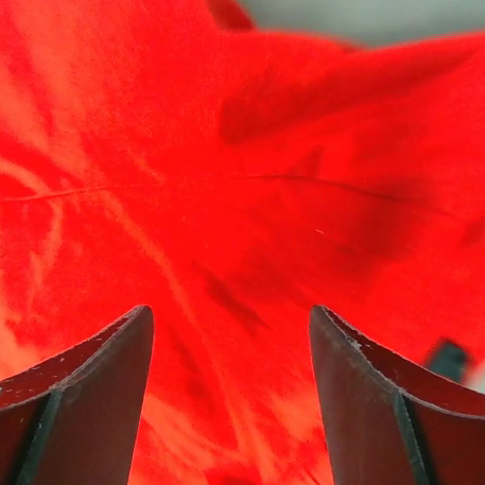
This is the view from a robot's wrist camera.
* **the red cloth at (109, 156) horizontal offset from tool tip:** 48 mm to the left.
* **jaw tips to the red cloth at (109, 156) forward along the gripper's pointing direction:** 55 mm.
